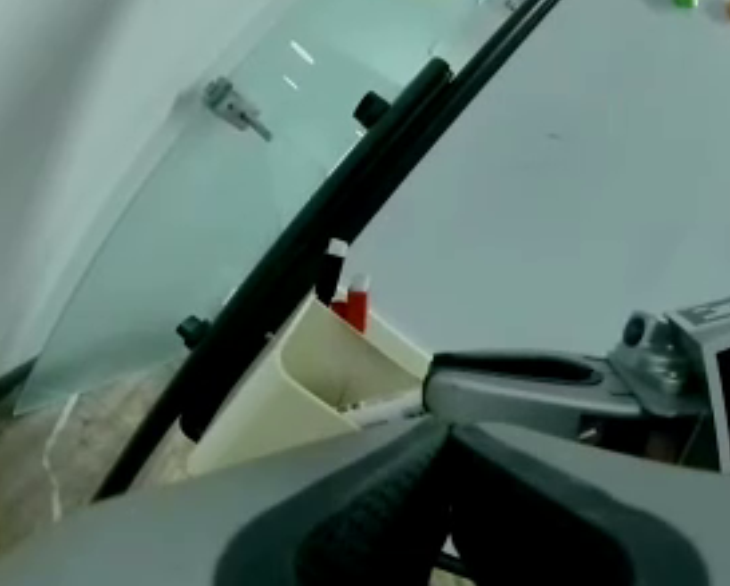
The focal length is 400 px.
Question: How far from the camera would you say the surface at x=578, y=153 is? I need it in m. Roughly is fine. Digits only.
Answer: 0.26

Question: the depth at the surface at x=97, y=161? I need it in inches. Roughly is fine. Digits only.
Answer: 29

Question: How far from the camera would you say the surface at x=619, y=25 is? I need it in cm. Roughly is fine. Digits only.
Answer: 24

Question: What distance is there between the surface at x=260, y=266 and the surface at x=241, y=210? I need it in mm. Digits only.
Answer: 895

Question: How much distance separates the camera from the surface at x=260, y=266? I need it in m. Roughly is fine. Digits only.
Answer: 0.27

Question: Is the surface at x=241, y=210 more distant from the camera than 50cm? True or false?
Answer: true

